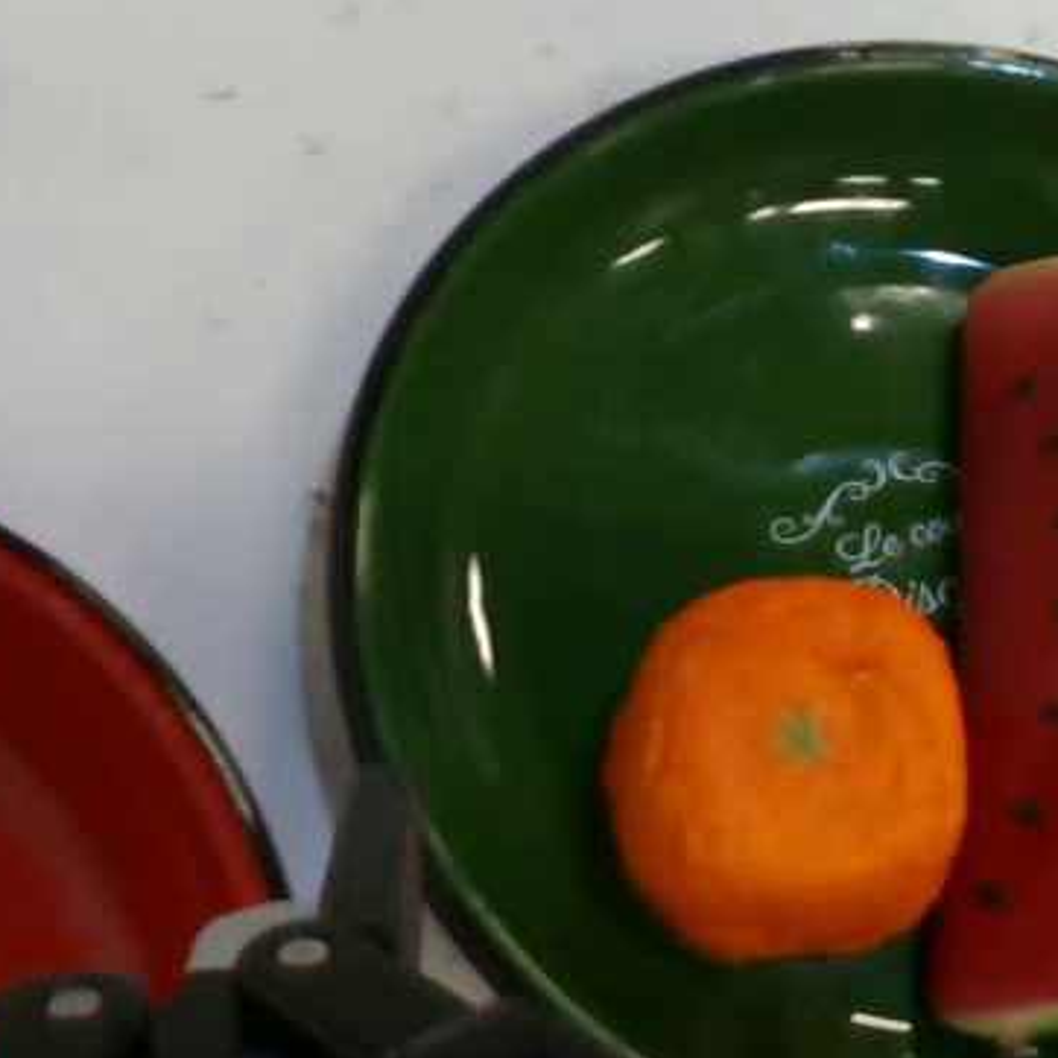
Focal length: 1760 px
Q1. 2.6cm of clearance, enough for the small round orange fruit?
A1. No

